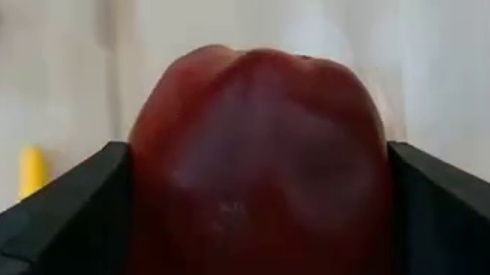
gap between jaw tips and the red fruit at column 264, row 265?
0.027 m.
